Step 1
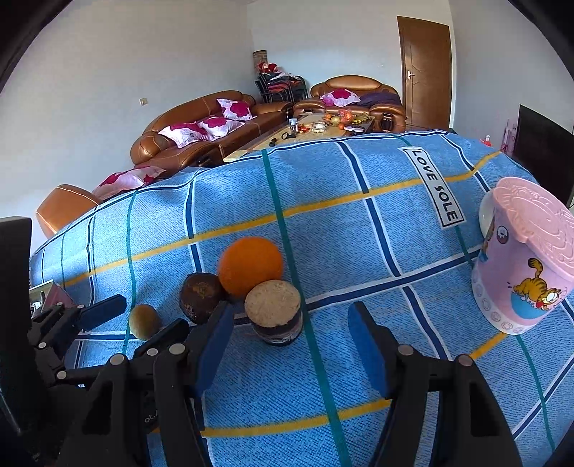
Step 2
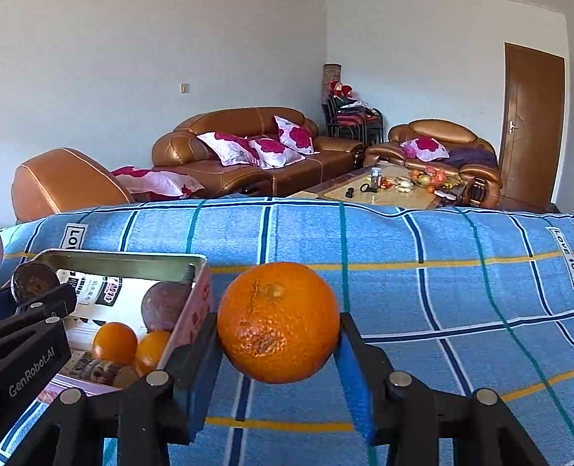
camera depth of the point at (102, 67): 170.4cm
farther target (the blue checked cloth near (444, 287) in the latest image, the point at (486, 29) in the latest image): the point at (486, 29) in the latest image
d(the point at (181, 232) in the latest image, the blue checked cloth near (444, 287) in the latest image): 27.6cm
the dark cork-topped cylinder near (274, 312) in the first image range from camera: 12.0cm
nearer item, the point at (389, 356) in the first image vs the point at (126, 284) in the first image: the point at (389, 356) in the first image
